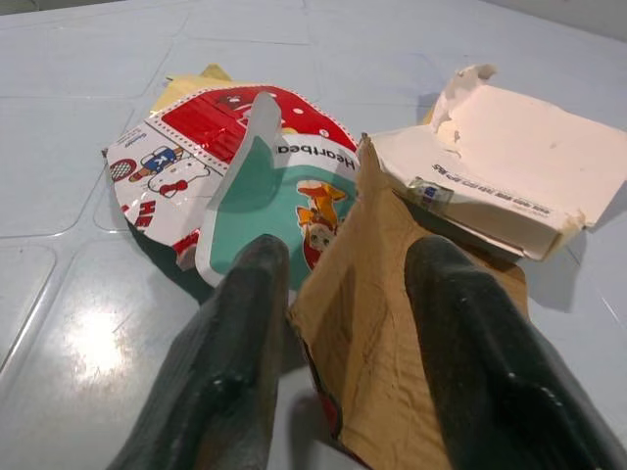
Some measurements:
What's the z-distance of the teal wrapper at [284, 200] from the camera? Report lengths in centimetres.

Around 15.1 centimetres.

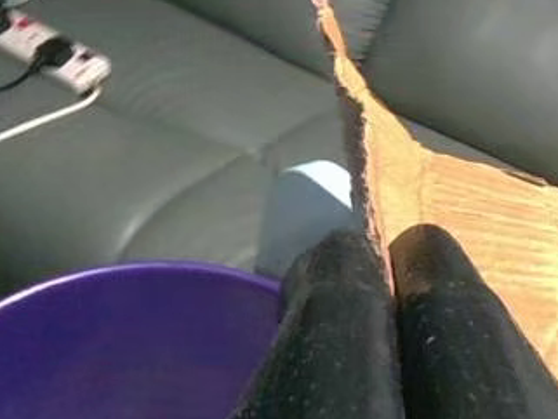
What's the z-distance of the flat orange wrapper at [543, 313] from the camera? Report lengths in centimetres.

Around 13.2 centimetres.

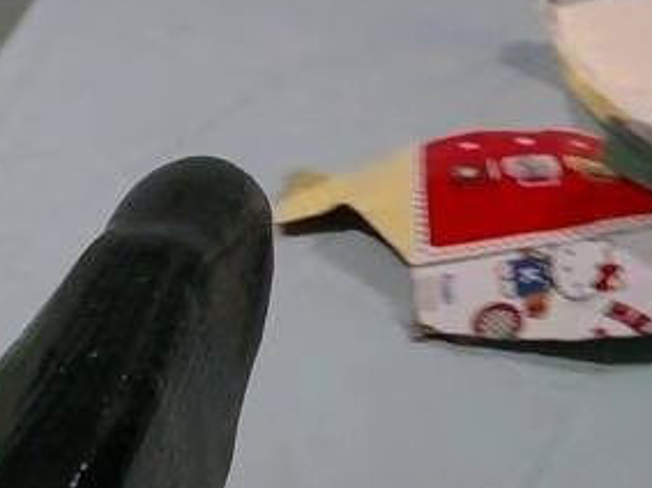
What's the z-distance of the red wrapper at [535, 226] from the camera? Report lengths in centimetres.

Around 29.7 centimetres.

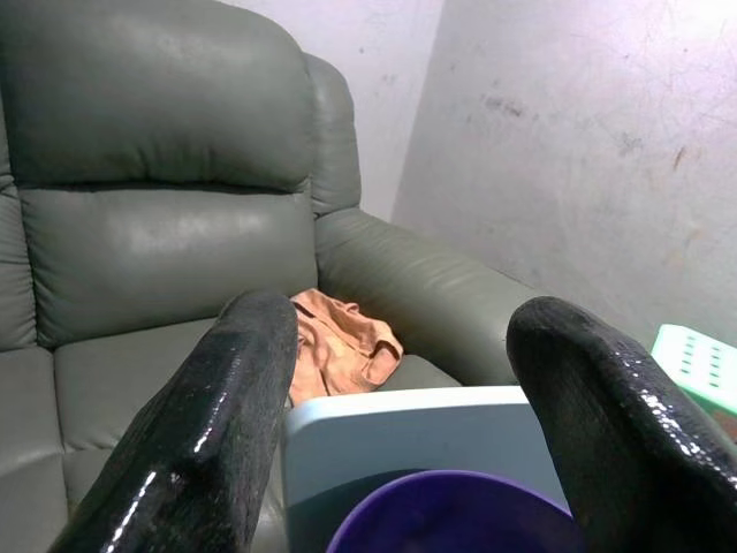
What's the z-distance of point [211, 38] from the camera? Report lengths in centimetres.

Around 84.2 centimetres.

